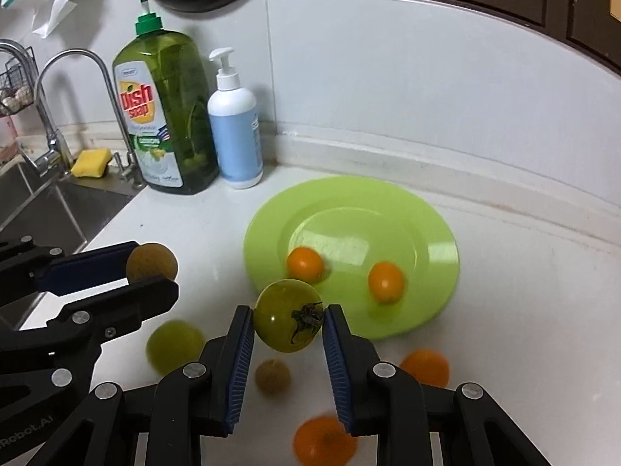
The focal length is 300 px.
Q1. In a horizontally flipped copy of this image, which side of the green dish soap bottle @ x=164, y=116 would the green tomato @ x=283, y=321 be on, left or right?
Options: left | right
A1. left

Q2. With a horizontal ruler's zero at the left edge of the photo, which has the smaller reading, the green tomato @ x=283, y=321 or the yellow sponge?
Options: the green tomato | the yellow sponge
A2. the yellow sponge

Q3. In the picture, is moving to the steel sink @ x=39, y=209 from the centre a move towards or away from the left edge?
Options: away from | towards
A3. towards

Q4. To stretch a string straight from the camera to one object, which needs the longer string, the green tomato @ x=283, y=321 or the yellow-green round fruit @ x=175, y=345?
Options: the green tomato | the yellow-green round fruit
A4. the yellow-green round fruit

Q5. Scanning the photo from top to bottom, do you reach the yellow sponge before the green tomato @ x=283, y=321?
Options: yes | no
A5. yes

